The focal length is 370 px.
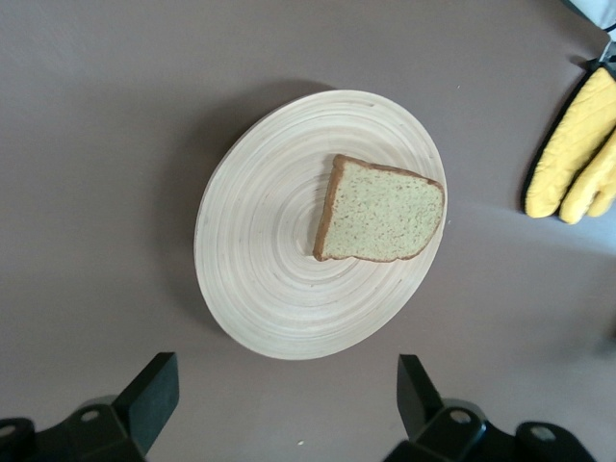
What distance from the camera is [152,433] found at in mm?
130

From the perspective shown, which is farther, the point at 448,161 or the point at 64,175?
the point at 448,161

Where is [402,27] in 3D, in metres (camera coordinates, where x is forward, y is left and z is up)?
(0.398, -0.099, 0.224)

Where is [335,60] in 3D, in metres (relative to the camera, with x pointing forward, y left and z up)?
(0.380, -0.025, 0.179)

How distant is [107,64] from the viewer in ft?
0.968

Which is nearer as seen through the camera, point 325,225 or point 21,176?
point 21,176

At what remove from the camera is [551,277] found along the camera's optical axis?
718mm

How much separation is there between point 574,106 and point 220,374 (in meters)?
0.621

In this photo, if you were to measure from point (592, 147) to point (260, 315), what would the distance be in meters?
0.591

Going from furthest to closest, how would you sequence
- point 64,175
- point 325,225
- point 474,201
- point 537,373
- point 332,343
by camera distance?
point 537,373 → point 474,201 → point 332,343 → point 325,225 → point 64,175

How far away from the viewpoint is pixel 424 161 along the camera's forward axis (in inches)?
16.70

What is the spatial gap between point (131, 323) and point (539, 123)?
60.3cm

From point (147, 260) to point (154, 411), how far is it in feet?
0.853

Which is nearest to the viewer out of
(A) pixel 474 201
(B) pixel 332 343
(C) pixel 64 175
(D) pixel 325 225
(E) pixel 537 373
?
(C) pixel 64 175

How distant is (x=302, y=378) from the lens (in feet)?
1.690

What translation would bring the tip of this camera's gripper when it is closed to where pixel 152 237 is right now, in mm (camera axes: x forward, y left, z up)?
(195, 143, 60)

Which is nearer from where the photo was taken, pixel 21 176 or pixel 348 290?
pixel 21 176

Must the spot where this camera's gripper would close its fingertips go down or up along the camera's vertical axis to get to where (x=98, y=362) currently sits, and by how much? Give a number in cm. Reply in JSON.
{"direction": "down", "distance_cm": 6.7}

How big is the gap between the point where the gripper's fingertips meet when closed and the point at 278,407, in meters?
0.391

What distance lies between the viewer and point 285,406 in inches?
20.34

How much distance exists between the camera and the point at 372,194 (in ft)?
1.342

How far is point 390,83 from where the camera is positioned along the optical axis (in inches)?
16.45

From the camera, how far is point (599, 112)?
0.568m

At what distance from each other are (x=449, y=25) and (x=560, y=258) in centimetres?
51.3

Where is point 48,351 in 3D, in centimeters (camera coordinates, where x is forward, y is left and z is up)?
(35.1, 24.9, -11.1)

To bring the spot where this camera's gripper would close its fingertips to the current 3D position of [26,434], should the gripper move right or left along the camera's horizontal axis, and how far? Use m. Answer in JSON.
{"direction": "left", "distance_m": 0.066}

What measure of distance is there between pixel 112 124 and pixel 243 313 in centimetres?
21.8
